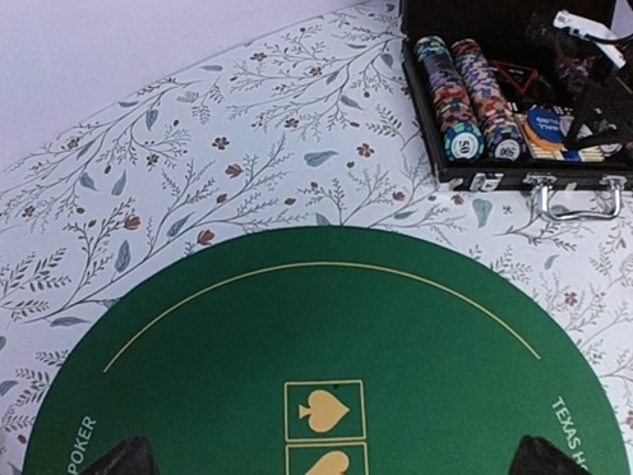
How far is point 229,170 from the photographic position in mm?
399

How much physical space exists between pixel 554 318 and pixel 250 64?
16.52 inches

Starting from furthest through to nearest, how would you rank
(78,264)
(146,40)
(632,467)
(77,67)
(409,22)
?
(409,22)
(146,40)
(77,67)
(78,264)
(632,467)

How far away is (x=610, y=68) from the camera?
303 mm

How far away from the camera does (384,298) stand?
332 millimetres

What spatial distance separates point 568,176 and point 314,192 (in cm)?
24.7

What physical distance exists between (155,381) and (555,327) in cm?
32.0

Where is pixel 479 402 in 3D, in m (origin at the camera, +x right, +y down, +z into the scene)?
(0.119, 0.121, 0.288)

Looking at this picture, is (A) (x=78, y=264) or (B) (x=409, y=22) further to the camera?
(B) (x=409, y=22)

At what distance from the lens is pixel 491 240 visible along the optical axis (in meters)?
0.362

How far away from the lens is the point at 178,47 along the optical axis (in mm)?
455

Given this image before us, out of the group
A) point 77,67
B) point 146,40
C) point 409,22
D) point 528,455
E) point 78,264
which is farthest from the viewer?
point 409,22

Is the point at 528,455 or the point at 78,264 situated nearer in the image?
the point at 528,455

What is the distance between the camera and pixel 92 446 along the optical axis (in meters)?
0.268

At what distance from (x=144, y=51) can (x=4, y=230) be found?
24.3cm

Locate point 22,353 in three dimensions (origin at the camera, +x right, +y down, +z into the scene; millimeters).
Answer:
(-251, 96, 304)

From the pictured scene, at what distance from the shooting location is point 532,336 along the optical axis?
0.314 meters

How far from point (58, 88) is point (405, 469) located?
48.0 cm

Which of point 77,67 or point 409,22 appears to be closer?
point 77,67

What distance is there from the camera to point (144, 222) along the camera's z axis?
370 mm

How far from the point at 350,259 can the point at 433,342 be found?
9.3 centimetres

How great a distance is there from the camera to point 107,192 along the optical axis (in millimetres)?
388

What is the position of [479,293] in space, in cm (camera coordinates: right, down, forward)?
(13.2, 4.5, 33.4)
